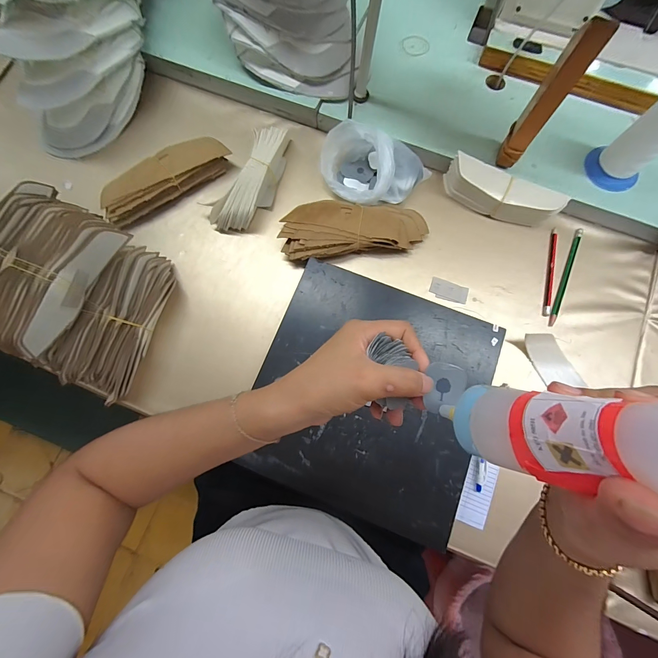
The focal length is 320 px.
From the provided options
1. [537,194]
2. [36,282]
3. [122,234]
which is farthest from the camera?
[537,194]

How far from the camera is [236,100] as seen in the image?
0.55 metres

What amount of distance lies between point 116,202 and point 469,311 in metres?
0.56

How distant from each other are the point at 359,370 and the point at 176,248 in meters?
0.42

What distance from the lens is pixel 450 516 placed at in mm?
397

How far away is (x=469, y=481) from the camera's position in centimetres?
42.5

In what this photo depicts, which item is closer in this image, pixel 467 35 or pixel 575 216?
pixel 575 216

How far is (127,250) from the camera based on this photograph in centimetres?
43.3

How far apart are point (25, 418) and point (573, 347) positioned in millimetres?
1979

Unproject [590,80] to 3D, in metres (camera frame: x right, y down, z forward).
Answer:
(0.424, -0.402, 0.514)

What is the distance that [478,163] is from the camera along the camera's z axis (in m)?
0.48

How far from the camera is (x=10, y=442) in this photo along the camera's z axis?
1.11 m

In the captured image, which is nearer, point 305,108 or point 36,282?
point 36,282

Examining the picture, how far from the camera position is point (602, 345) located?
47.0 cm

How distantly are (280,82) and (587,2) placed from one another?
1.553 feet

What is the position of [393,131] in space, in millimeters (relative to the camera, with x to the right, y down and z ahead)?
(107, -325, 522)

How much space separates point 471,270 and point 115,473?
50.5 centimetres

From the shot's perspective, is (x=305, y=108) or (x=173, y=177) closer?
(x=173, y=177)

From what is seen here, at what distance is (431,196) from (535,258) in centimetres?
19.1

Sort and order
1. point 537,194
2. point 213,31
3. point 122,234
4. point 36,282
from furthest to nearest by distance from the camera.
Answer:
point 213,31
point 537,194
point 122,234
point 36,282

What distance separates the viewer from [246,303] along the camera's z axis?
18.93 inches

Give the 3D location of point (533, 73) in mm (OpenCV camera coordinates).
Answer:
(332, -415, 516)

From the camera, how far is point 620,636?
120.5 centimetres
